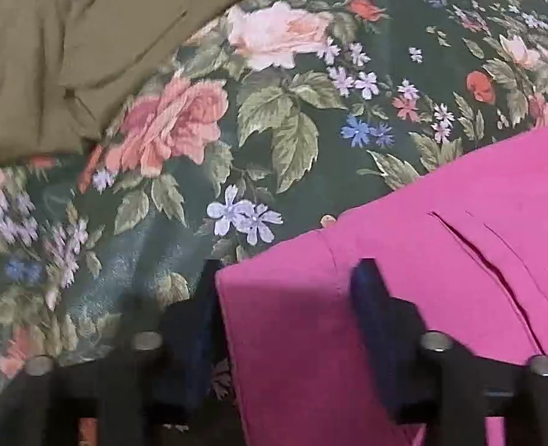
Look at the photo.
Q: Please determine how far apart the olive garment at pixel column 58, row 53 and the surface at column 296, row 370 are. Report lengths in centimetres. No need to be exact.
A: Roughly 28 cm
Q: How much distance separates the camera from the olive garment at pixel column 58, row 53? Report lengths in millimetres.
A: Roughly 239 mm
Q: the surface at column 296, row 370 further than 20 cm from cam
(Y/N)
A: N
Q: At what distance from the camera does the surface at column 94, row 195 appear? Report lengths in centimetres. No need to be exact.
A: Roughly 15 cm
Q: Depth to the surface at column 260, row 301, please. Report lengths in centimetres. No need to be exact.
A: Roughly 10 cm
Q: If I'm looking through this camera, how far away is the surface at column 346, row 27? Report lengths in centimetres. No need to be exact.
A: Roughly 18 cm
